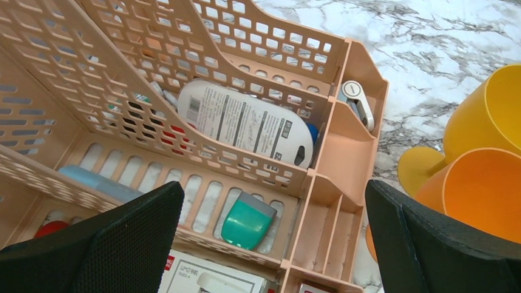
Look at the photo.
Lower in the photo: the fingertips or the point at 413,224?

the point at 413,224

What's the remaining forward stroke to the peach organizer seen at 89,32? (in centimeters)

~9.0 cm

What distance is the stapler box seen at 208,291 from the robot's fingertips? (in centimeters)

~16.0 cm

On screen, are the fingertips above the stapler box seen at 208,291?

yes

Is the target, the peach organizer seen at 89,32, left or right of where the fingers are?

left

